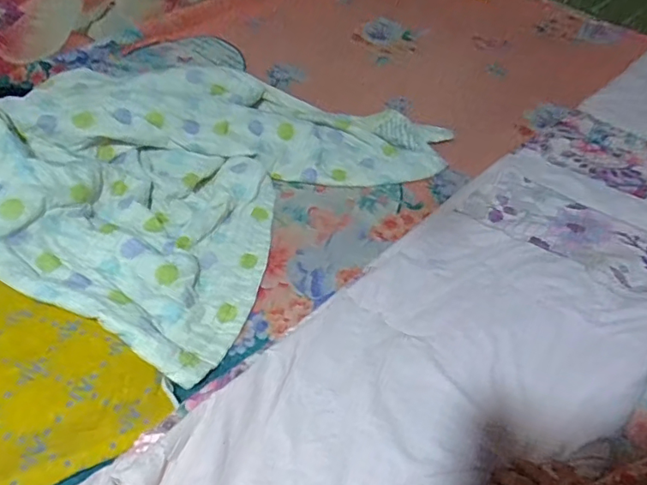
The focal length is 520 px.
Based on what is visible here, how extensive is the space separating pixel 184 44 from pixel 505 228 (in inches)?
44.63

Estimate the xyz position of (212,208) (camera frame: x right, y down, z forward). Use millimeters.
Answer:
(-216, -66, 1006)

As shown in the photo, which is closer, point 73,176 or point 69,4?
point 73,176

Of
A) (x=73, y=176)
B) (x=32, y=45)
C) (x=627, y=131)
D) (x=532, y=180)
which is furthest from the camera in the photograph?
(x=32, y=45)

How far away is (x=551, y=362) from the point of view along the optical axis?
727 millimetres

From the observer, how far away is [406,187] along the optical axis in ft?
3.63

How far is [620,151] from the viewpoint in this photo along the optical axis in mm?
1102

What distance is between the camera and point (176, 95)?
1.16 meters

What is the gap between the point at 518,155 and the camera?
1.09m

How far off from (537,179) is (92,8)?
1232 millimetres

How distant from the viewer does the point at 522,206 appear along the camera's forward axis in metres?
0.98

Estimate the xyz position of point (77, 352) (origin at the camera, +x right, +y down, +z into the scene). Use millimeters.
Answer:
(-334, 150, 687)

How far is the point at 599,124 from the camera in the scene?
3.792ft

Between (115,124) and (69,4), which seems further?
(69,4)

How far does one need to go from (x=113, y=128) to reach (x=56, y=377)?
1.923 feet

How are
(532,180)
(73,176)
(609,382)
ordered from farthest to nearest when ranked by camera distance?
(532,180), (73,176), (609,382)

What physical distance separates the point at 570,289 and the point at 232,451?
54.8 cm

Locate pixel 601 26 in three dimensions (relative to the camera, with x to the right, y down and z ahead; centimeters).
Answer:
(83.6, -65.1, 163.2)

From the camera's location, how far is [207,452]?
610mm

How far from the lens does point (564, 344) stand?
29.38 inches

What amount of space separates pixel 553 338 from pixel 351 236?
0.39 m

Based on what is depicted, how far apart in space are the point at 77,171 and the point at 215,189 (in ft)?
0.86

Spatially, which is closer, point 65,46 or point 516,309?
point 516,309
